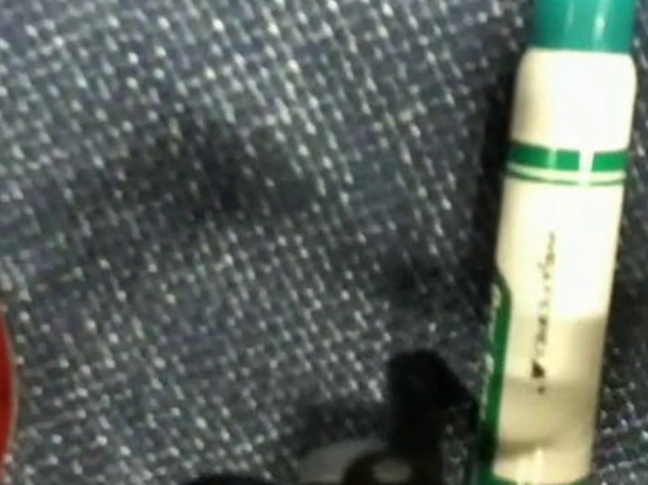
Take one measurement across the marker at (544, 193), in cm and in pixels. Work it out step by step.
Real size ~ 1.7 cm
Opposite edges: (501, 188), (622, 203)
Apparent size = sqrt((622 - 501)**2 + (203 - 188)**2) = 122 px
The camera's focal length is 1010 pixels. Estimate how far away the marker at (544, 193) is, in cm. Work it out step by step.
Depth = focal length * real size / apparent size = 1010 * 1.7 / 122 = 14.1 cm
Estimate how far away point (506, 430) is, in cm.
15.3
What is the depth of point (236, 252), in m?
0.155
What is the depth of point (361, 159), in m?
0.150
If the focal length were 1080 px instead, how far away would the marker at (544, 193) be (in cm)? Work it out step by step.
Depth = focal length * real size / apparent size = 1080 * 1.7 / 122 = 15.0 cm
